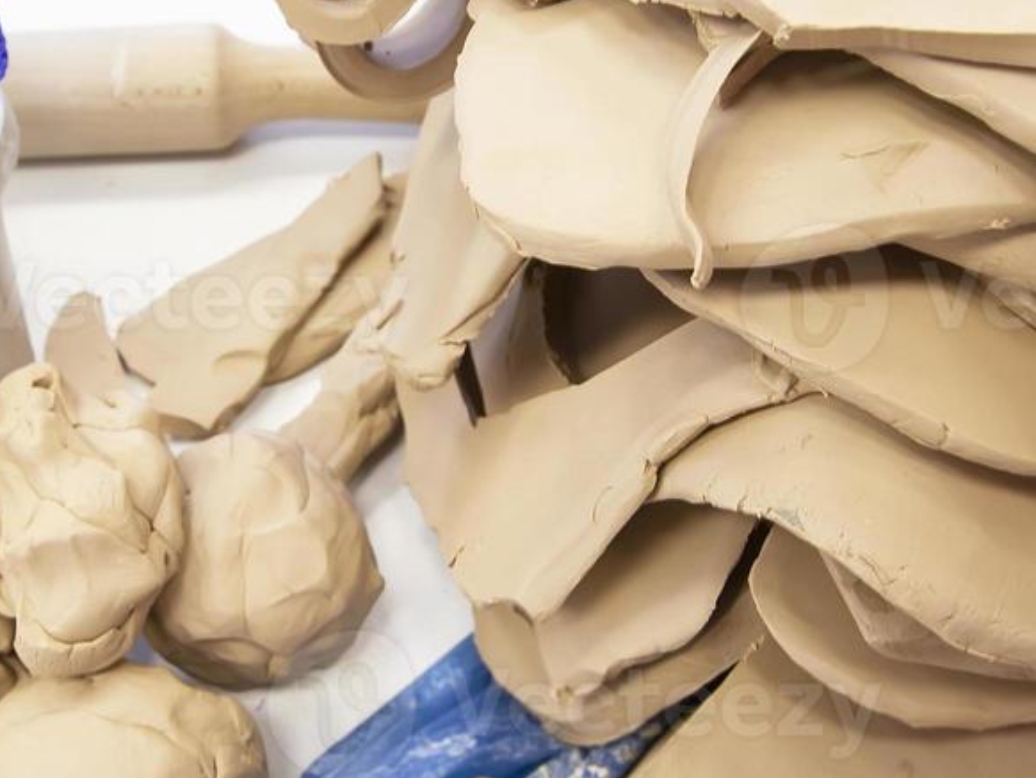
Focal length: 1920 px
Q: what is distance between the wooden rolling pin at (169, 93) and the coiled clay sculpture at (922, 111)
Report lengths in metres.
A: Looks like 0.366 metres.
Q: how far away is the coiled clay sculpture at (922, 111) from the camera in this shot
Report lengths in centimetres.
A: It's roughly 39.9 centimetres from the lens.
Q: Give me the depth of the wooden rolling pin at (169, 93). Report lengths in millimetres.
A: Approximately 700 millimetres.
